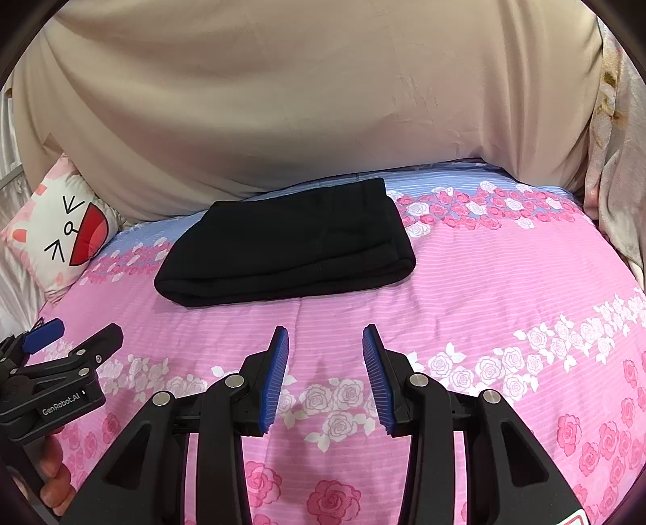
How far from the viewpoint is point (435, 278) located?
0.253 m

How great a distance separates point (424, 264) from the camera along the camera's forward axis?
272 mm

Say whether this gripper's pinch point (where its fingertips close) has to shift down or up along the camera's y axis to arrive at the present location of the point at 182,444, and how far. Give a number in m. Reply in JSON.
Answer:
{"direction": "down", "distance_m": 0.021}

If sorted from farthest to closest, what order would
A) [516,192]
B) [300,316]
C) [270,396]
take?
1. [516,192]
2. [300,316]
3. [270,396]

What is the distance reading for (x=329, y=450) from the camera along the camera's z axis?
146 mm

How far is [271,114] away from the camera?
30.9cm

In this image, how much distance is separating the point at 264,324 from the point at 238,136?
0.290 meters

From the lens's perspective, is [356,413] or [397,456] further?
[356,413]

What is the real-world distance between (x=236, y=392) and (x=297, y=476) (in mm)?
122

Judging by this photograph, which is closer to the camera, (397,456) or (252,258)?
(397,456)

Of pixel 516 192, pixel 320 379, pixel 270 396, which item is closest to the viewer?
pixel 270 396

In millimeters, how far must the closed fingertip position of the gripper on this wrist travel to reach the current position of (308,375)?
85

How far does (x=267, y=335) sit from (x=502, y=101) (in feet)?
1.637

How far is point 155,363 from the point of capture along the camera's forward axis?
0.224 metres

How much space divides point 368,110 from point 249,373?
36.4 centimetres

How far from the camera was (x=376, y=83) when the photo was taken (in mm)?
274

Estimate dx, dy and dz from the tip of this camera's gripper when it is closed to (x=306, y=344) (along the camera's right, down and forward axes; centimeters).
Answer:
(-1.7, 3.0, 9.3)

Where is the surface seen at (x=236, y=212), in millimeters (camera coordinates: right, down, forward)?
(-131, -88, 351)

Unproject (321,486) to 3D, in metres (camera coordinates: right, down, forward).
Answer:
(-0.002, 0.148, 0.125)

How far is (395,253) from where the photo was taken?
236 mm

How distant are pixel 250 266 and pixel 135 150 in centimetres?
42.6

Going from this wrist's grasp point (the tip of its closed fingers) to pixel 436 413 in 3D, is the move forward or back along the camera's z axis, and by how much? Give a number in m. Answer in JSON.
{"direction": "back", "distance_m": 0.069}

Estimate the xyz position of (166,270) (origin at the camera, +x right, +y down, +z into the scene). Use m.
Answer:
(-0.197, -0.001, 0.267)

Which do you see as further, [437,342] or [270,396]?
[437,342]

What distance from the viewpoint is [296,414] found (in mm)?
171

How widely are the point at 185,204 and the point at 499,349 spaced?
2.026ft

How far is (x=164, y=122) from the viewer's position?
0.301 m
